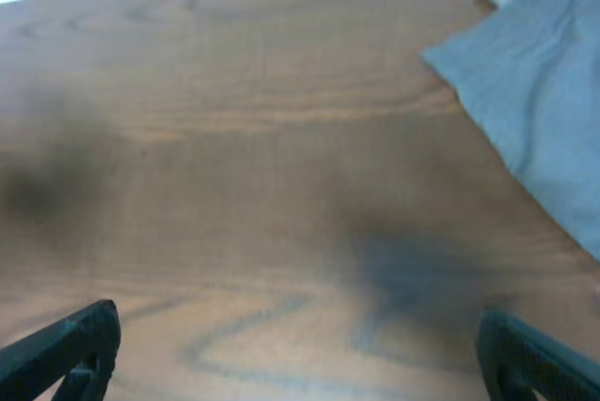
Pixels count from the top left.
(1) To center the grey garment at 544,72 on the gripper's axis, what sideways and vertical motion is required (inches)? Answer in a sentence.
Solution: The sideways and vertical offset from the gripper's axis to the grey garment at 544,72 is 9.2 in to the right and 1.6 in up.
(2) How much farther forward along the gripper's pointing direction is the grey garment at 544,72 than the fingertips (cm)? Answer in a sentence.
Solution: Depth-wise, along the approach, the grey garment at 544,72 lies in front of the fingers by 29.5 cm.
